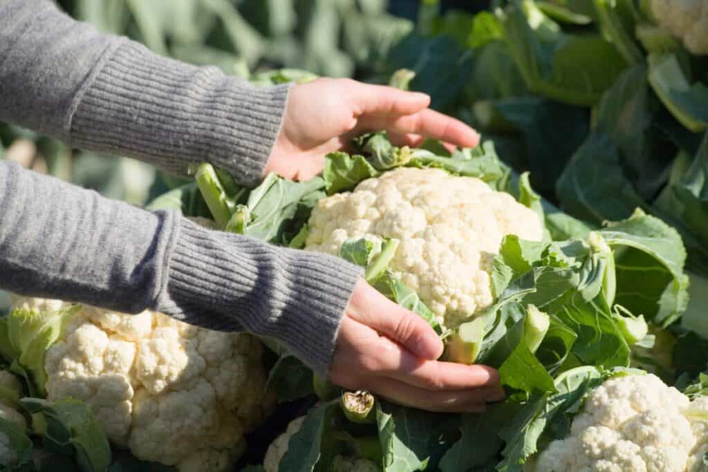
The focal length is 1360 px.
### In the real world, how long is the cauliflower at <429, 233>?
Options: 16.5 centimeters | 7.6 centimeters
16.5 centimeters

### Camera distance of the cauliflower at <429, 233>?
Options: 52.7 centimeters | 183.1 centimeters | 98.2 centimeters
98.2 centimeters

